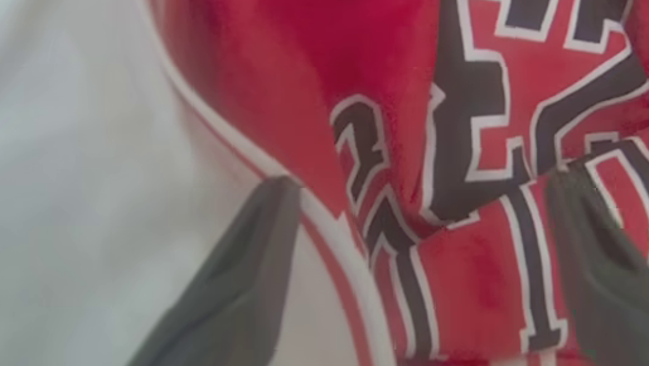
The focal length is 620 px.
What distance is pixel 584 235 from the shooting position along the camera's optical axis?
0.279ft

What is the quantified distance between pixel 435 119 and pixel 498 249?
0.121 ft

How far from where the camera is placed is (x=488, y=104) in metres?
0.16

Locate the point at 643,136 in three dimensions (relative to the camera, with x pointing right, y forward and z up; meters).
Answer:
(0.089, 0.158, 0.013)

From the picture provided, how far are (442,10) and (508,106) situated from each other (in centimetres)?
3.2

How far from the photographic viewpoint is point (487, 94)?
0.516 ft

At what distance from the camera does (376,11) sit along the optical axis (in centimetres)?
14.1

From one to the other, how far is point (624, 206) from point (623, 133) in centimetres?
3.8

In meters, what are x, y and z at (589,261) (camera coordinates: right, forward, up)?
(0.037, 0.082, -0.011)

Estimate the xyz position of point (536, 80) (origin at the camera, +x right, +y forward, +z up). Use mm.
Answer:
(59, 163, 29)

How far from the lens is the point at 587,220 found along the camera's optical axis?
0.09 meters

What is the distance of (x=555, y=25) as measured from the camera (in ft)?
0.53

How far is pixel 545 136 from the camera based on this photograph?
0.17 metres

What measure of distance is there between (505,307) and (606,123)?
6.8 centimetres

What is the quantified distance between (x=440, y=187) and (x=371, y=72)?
35mm

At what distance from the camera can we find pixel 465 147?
0.16 meters

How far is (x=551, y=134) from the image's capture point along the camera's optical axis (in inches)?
6.65
